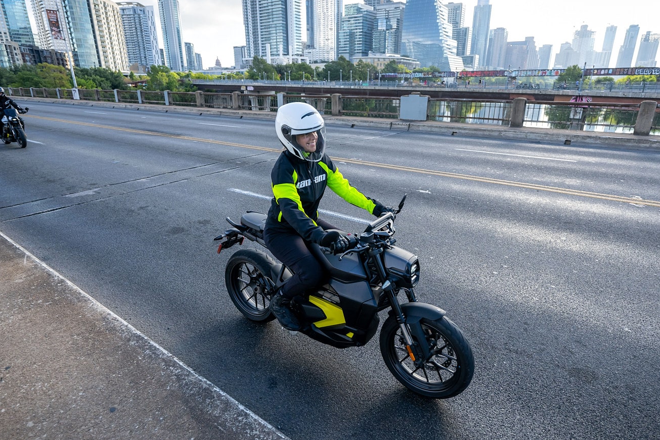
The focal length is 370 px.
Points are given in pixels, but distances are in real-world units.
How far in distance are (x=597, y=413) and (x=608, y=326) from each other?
1.25 metres

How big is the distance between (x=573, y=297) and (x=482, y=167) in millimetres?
6353

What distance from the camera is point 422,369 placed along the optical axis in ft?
9.25

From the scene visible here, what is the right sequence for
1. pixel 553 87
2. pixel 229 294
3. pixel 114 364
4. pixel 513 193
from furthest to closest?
pixel 553 87 → pixel 513 193 → pixel 229 294 → pixel 114 364

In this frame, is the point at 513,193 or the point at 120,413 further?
the point at 513,193

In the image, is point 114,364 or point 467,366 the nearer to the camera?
point 467,366

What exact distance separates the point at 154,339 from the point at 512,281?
12.6 feet

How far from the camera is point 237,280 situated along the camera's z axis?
12.8 ft

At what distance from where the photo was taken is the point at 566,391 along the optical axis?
277cm

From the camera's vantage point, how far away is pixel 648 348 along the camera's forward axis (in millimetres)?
3175

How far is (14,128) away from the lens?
12.7m

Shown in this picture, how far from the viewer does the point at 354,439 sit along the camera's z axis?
2458mm

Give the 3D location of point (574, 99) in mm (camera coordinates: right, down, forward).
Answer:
(32955, -16228, 48242)

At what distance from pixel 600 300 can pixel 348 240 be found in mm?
3143

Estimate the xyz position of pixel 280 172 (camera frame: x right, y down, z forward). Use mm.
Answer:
(-370, -366, 2874)

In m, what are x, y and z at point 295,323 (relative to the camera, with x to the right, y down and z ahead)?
(-0.28, 0.86, 3.17)

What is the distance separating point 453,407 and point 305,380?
114 cm

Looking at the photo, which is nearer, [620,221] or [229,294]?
[229,294]

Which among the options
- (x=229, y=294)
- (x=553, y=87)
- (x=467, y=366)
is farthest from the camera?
(x=553, y=87)

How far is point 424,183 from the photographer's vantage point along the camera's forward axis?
8300 mm

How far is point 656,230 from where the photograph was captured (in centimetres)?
559

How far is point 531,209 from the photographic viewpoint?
260 inches

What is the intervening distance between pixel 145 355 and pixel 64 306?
1359 mm
